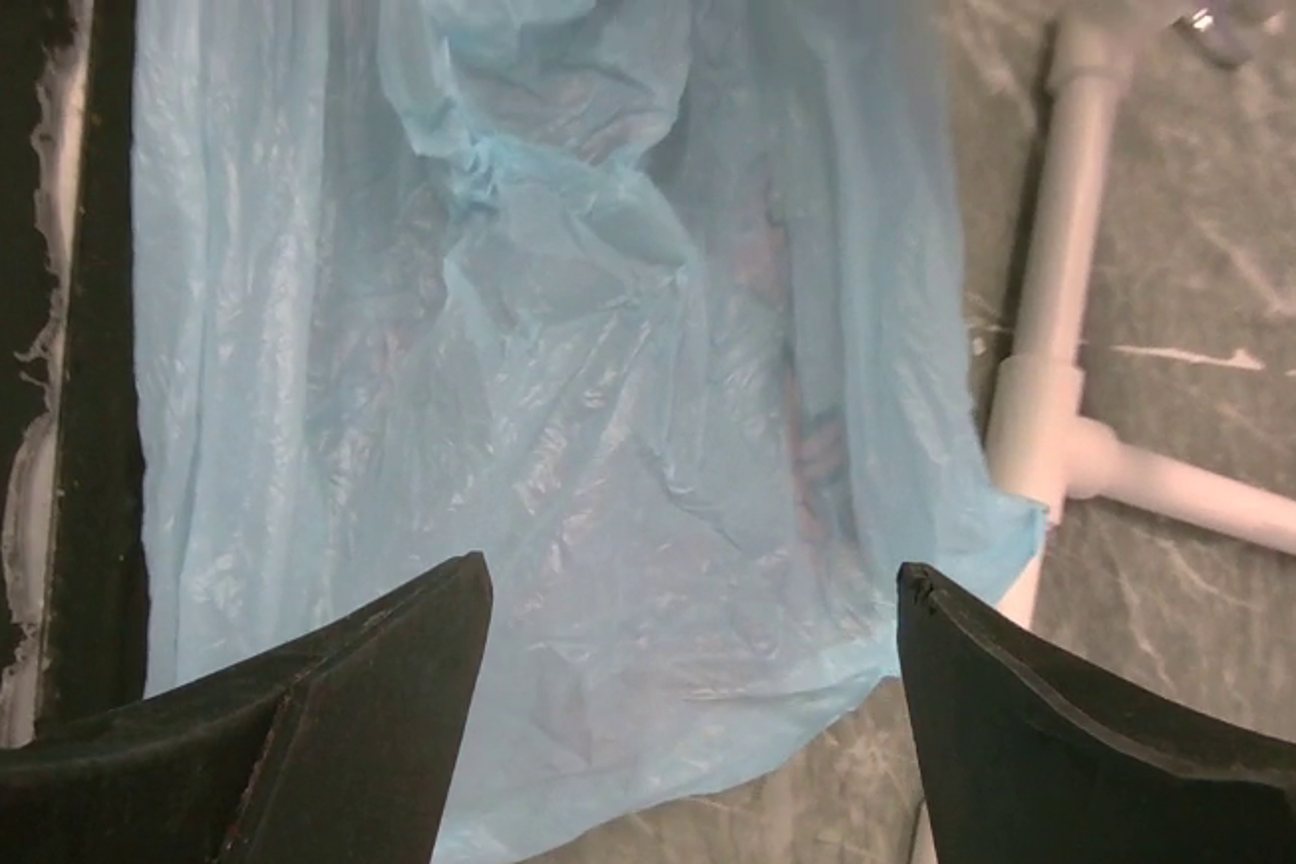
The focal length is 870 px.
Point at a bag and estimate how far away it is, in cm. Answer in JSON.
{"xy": [547, 233], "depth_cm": 23.4}
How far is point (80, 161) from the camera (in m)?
0.253
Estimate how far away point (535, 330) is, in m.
0.236
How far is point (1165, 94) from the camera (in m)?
0.414
